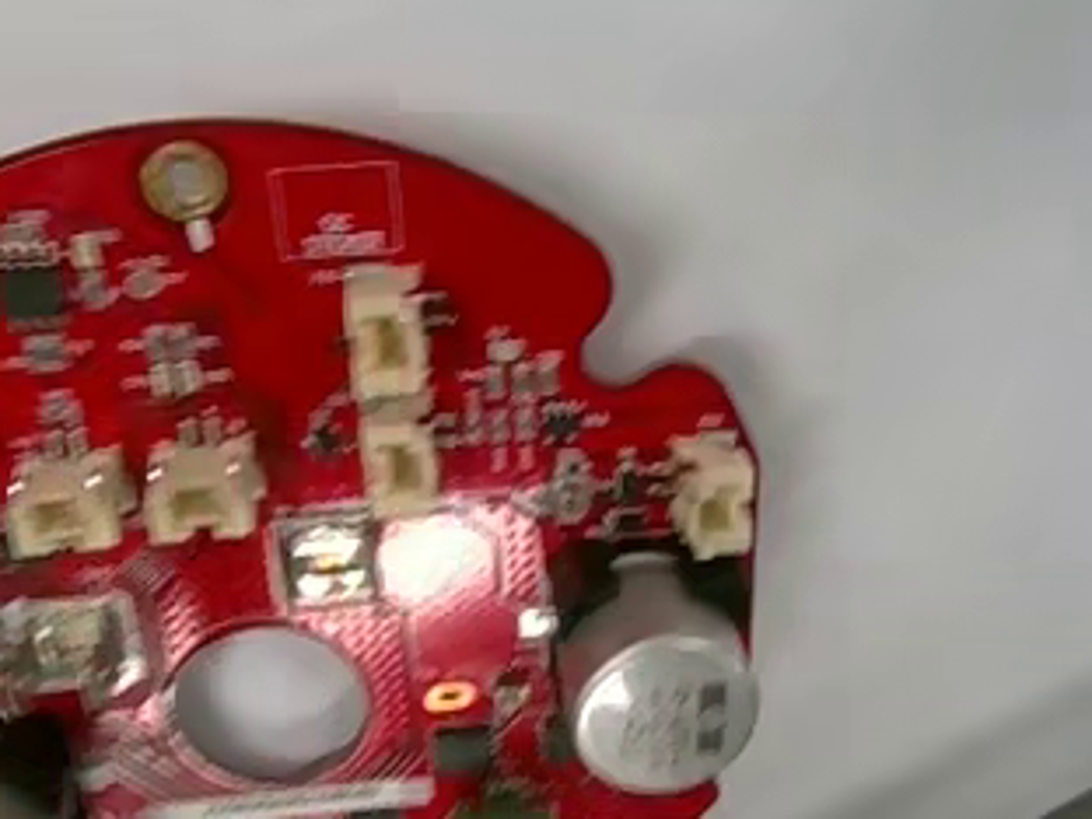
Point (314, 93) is 0.0 cm above the table.
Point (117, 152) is 1.5 cm above the table.
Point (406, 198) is 1.5 cm above the table.
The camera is 12.5 cm above the table.
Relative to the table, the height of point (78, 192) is 1.5 cm.
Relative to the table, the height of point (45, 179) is 1.5 cm.
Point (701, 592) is 1.7 cm above the table.
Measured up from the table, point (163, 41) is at 0.0 cm.
